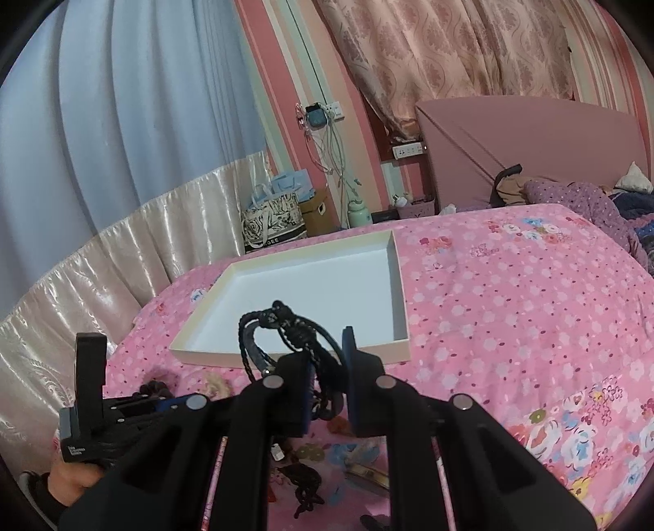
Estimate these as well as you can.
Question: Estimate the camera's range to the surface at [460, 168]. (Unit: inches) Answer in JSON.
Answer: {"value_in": 38.0}

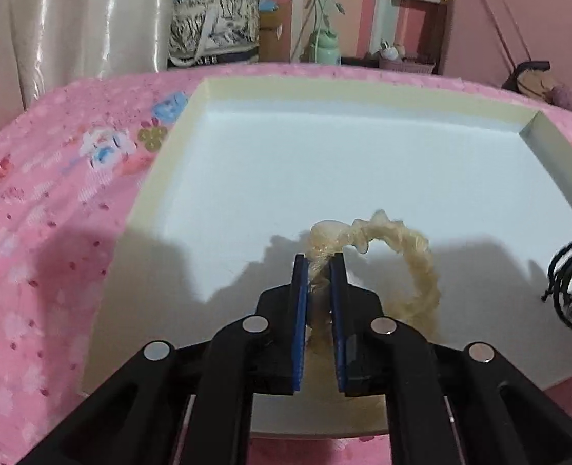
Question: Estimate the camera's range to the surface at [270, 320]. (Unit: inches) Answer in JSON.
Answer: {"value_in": 3.6}

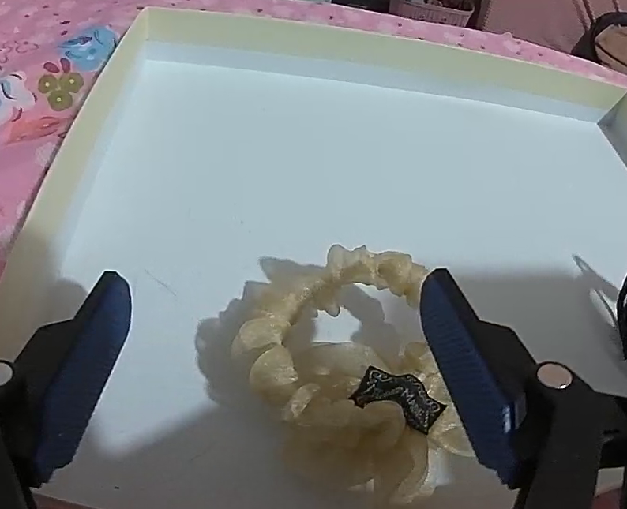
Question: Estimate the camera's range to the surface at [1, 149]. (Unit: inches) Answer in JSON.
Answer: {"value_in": 7.0}

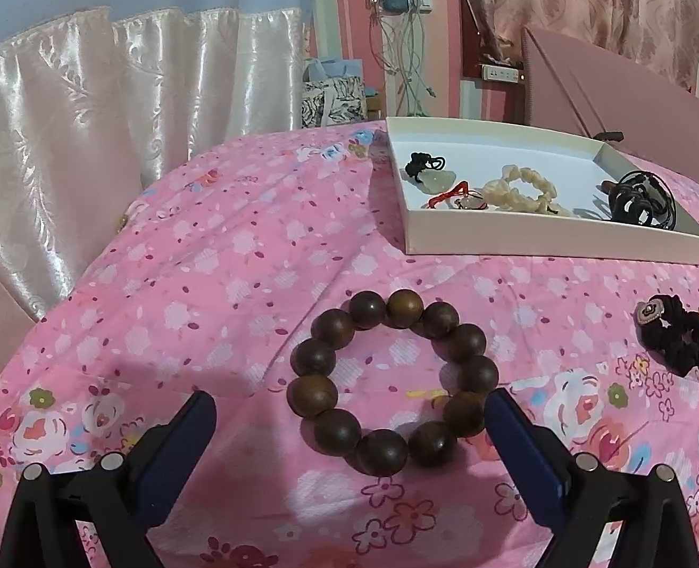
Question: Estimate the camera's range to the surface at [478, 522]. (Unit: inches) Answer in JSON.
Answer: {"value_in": 3.6}

